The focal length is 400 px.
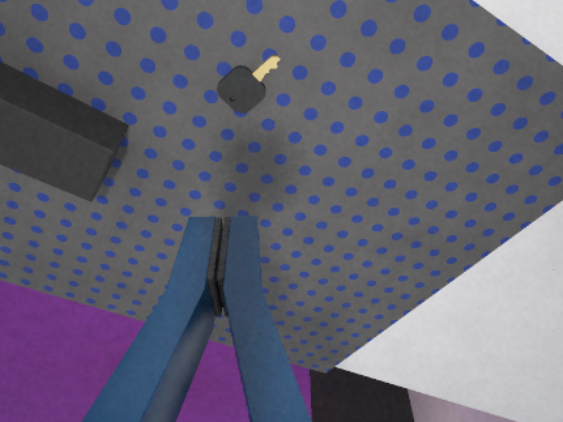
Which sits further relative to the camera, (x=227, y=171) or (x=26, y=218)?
(x=26, y=218)

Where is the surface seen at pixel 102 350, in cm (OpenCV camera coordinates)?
(-78.8, 61.5, 177.9)

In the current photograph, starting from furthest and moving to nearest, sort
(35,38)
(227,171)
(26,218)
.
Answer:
(26,218) > (227,171) > (35,38)

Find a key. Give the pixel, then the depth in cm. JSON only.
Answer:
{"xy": [246, 85], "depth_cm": 26.4}

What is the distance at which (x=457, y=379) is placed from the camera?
0.550 metres

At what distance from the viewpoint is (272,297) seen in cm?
42.7

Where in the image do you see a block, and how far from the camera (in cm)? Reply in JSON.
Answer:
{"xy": [26, 123], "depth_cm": 24.9}

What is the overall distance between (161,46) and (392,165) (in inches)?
7.24

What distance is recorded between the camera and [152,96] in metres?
0.273

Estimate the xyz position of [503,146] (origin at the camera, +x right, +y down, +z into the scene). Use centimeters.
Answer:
(16.4, -4.7, 29.7)

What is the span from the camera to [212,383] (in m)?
1.979

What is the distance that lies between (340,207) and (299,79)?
0.119m

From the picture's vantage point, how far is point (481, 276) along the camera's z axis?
0.401m

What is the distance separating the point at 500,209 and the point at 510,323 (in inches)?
7.38

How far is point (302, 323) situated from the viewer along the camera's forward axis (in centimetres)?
46.0

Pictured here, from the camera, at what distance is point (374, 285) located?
1.349ft

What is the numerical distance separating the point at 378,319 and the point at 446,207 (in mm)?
172

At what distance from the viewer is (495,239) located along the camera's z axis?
0.364m
